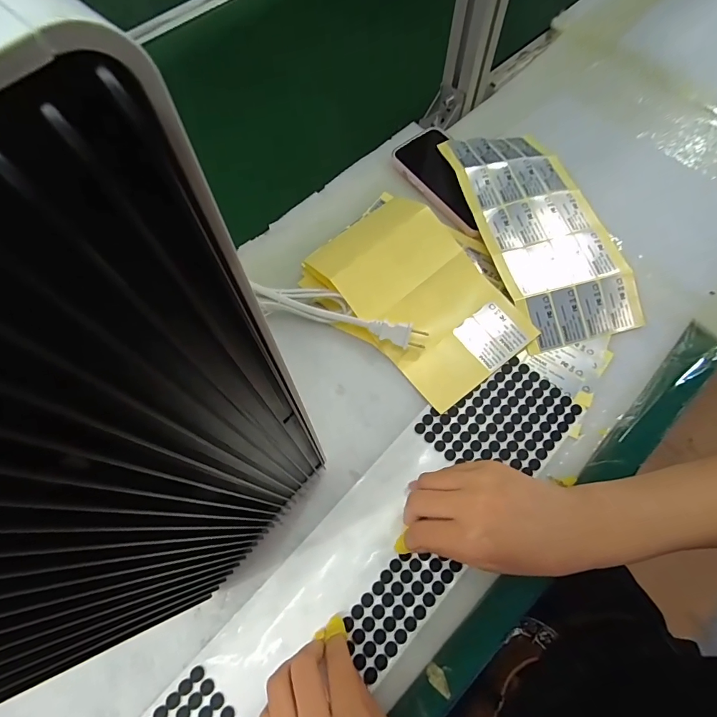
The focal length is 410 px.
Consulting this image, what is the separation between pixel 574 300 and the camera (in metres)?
0.402

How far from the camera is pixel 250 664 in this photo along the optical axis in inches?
12.00

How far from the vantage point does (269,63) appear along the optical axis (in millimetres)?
634

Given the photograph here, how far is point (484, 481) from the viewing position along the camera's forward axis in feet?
0.934

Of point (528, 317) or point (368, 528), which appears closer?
point (368, 528)

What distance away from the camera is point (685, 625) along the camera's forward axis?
92.7 cm

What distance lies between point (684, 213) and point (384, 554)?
0.466 metres

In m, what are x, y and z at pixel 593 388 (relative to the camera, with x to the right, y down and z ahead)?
(0.217, 0.028, 0.383)

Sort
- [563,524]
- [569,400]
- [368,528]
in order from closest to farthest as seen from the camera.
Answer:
[563,524], [368,528], [569,400]

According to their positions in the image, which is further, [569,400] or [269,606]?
[569,400]

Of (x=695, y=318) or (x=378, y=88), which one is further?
(x=378, y=88)

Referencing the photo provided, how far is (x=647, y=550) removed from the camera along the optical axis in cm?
29.1

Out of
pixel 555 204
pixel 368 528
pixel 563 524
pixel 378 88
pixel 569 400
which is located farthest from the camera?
pixel 378 88

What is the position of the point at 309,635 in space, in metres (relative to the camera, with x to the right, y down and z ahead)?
(-0.037, 0.209, 0.313)

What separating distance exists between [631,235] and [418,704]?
0.515 m

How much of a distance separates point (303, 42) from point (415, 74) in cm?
18.2

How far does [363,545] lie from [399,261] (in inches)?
10.04

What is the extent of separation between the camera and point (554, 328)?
0.400 m

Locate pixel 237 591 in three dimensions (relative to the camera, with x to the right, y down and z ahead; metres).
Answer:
(-0.096, 0.184, 0.327)

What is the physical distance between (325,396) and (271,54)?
0.560m

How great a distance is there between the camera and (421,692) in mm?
306

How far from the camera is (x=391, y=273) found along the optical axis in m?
0.397

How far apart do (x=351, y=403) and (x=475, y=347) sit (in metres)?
0.130
